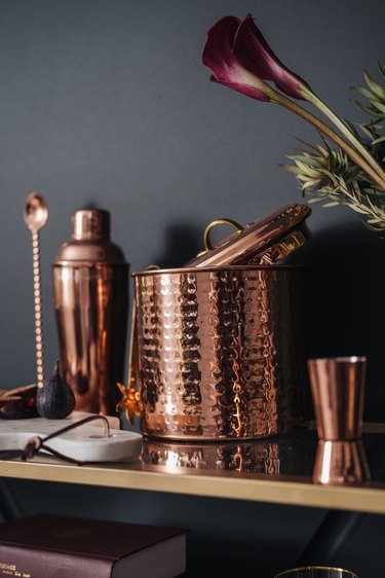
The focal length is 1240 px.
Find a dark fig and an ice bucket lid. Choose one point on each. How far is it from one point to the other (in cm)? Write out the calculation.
Dark fig: pixel (55, 397), depth ≈ 129.8 cm
Ice bucket lid: pixel (258, 240), depth ≈ 123.6 cm
Difference in the image plane ≈ 26.4 cm
Depth difference = 129.8 − 123.6 = 6.2 cm
Straight-line distance = √(difference in the image plane² + depth difference²) = √(26.4² + 6.2²) = 27.1 cm
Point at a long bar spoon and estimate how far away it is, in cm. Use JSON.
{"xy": [34, 225], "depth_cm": 153.2}
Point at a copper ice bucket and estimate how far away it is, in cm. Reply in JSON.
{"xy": [221, 352], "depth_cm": 120.5}
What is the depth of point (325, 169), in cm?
124.3
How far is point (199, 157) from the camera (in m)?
1.469
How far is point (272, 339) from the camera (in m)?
1.226
